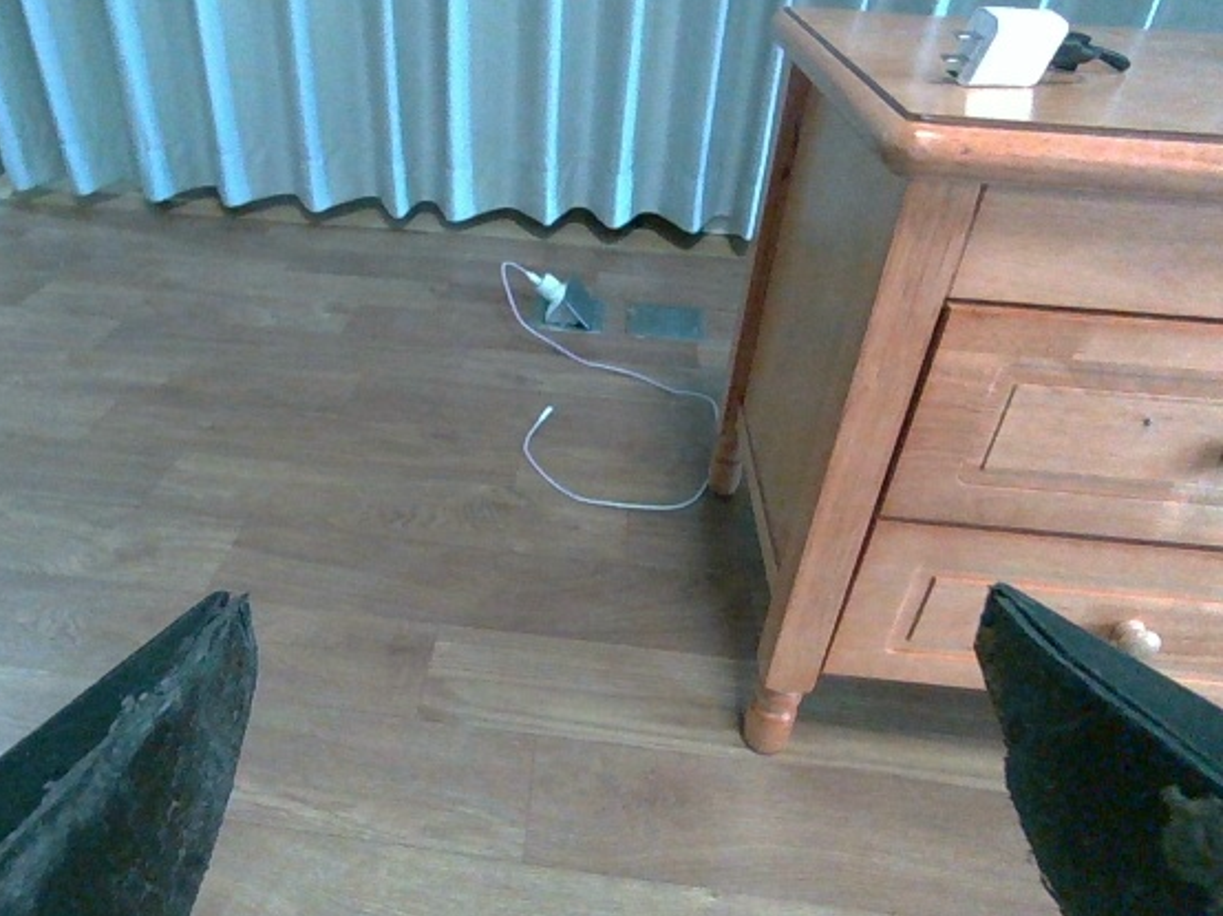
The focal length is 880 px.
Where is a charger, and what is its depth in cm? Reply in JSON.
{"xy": [1007, 49], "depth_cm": 47.3}
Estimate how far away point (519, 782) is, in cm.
70.5
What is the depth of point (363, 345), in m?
1.31
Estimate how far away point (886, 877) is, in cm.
64.3
